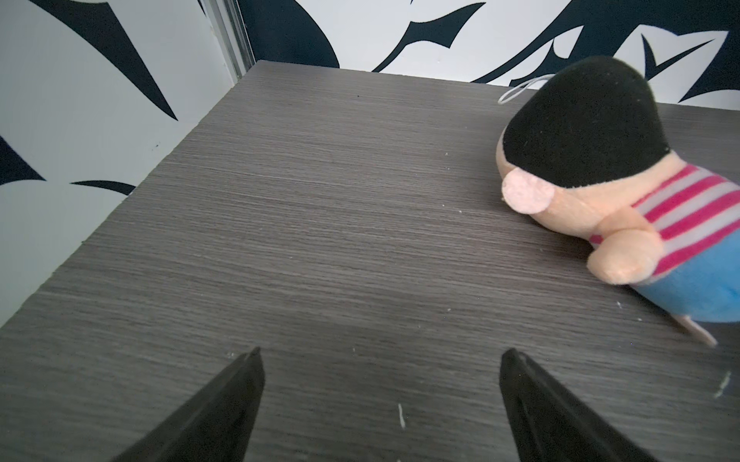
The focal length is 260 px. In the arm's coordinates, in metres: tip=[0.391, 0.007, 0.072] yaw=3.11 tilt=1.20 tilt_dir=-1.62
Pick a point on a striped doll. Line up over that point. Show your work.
Striped doll: at (601, 180)
Going straight down, the gripper lands at: (372, 397)
Gap right in the image ~ 0.129 m
Gap up in the image ~ 0.090 m
Image right, in the arm's axes = (cos(yaw), sin(yaw)) = (cos(3.11), sin(3.11)) = (-1.000, 0.032)
Image up, in the arm's axes = (-sin(yaw), cos(yaw)) = (-0.032, -1.000)
Move = gap right * image right + gap up * image up = 0.129 * (-1.000, 0.032) + 0.090 * (-0.032, -1.000) = (-0.132, -0.086) m
Target = tip + move = (0.391, 0.007) + (-0.132, -0.086) = (0.259, -0.079) m
Distance to move = sqrt((-0.132)**2 + (-0.086)**2) = 0.158 m
Lined up already (within 0.02 m)? 0.158 >= 0.02, so no
